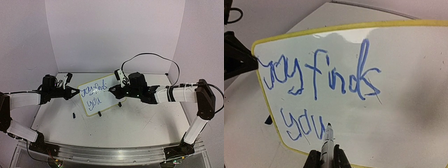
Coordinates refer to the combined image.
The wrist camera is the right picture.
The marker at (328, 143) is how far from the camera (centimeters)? 11.1 cm.
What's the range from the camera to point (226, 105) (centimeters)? 44.7 cm.
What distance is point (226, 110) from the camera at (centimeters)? 43.2 cm.
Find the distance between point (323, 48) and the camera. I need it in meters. 0.168 m.
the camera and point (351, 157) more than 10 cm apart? Yep.
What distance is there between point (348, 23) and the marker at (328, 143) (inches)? 19.0 in.
